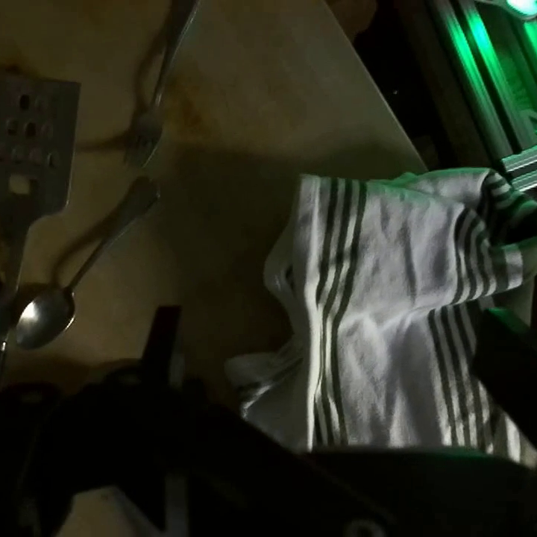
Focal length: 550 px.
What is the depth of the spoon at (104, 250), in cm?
51.6
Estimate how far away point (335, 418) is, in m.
0.468
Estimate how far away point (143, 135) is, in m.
0.524
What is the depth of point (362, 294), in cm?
45.3
